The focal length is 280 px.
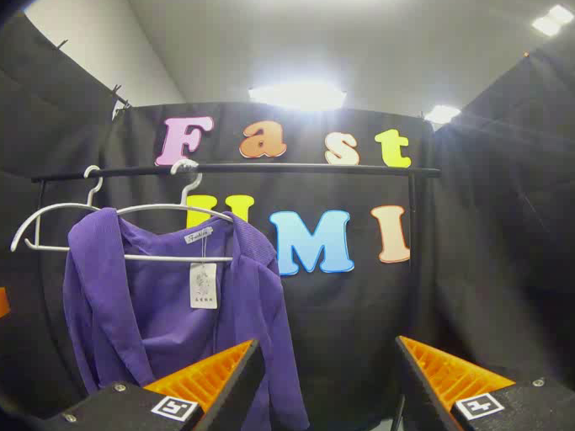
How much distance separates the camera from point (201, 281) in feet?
1.452

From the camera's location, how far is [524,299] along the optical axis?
0.525 metres

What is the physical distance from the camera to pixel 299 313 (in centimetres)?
99.7

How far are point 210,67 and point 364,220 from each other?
2.767 metres

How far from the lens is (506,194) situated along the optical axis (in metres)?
0.702

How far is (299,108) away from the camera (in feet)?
4.472

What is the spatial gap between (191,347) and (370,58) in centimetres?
308.5

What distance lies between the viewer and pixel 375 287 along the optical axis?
3.406ft

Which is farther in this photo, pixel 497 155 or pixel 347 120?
pixel 347 120

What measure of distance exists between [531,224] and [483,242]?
0.237 metres

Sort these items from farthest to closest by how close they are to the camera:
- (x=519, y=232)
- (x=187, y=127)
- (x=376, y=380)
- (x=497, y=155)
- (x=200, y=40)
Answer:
(x=200, y=40), (x=187, y=127), (x=376, y=380), (x=497, y=155), (x=519, y=232)

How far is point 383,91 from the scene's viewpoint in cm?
289.7

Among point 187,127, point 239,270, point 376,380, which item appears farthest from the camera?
point 187,127

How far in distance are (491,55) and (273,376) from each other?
3.420 m

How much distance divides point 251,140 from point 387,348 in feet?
4.146

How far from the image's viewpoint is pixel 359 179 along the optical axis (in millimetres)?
1213

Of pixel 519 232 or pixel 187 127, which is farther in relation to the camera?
pixel 187 127

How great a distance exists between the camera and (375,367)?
3.147ft

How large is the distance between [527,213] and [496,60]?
2724mm

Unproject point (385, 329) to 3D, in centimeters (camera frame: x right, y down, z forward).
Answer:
(39.7, 55.2, 99.3)

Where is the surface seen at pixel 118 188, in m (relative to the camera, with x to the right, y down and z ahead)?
(-0.810, -0.145, 1.090)

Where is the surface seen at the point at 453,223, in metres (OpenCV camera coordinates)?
(0.700, 0.038, 0.990)

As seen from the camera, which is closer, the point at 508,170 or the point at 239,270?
the point at 239,270
